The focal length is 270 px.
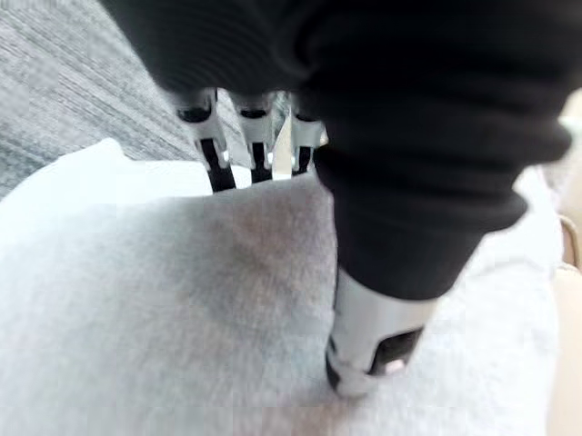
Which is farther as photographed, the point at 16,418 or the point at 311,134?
the point at 311,134

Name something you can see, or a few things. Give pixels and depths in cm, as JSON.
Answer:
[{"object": "cushion", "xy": [155, 318], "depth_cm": 10.0}]

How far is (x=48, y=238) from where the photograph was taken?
12.4 cm

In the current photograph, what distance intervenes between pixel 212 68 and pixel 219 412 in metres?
0.097

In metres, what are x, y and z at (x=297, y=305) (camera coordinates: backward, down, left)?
(-0.102, 0.029, 0.000)

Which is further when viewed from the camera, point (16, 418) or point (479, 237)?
point (16, 418)

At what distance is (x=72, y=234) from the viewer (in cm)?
12.4

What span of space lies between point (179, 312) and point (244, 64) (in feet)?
0.277

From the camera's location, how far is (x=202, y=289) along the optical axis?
0.105m

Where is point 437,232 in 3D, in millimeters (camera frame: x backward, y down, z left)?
(-52, 1, -26)

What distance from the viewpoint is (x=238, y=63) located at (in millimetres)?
64

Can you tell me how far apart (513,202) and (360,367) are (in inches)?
2.30

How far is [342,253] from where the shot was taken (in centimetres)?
6.6

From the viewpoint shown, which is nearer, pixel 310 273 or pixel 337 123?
pixel 337 123

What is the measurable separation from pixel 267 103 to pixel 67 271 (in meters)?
0.111

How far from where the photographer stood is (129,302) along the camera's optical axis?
103 millimetres

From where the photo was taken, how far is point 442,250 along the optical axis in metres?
0.054

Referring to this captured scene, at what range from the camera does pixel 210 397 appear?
0.282 ft
